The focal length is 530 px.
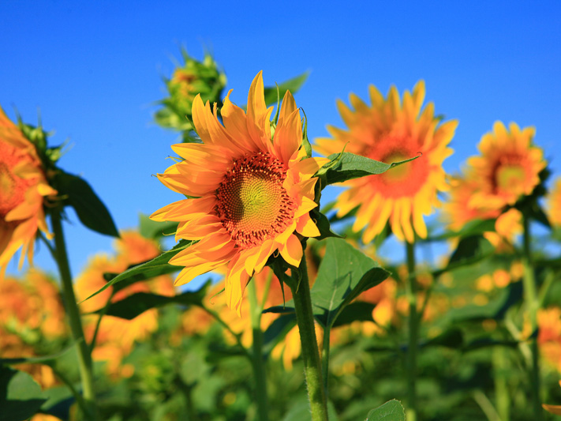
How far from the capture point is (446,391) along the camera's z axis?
3.44 metres

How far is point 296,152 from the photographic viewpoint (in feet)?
3.66

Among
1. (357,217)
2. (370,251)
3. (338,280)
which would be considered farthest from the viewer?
(370,251)

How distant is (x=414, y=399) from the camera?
6.87ft

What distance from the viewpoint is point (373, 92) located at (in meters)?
2.38

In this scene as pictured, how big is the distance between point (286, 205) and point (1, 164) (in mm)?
1298

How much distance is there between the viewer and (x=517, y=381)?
3.93m

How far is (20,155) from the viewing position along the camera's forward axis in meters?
1.86

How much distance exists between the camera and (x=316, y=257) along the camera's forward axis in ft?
9.23

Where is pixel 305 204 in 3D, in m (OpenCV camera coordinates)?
(0.05, -0.01, 1.06)

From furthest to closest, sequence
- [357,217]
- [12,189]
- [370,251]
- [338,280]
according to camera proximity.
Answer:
[370,251]
[357,217]
[12,189]
[338,280]

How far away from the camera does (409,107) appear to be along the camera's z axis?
2.35 m

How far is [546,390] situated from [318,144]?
2.36 meters

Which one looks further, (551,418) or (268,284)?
(551,418)

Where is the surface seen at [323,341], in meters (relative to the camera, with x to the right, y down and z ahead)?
(0.10, 0.30, 1.22)

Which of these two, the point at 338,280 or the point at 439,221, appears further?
the point at 439,221

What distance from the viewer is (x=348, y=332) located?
3992 mm

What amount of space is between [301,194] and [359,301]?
2.49ft

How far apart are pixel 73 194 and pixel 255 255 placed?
1028 mm

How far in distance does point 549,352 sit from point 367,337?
1.47 metres

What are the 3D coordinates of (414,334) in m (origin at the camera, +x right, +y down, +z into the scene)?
(0.56, 0.52, 2.23)

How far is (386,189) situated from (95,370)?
157cm

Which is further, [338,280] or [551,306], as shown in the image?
[551,306]
